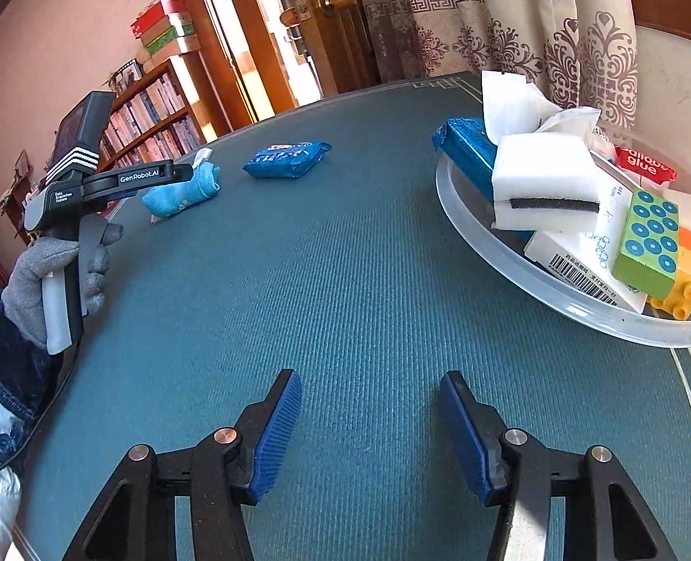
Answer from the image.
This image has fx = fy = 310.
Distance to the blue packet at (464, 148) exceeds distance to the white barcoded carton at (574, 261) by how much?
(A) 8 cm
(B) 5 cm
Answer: (B) 5 cm
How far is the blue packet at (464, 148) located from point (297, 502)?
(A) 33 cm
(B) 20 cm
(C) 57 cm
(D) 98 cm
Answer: (B) 20 cm
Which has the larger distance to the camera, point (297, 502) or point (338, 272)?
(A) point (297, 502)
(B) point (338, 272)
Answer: (B) point (338, 272)
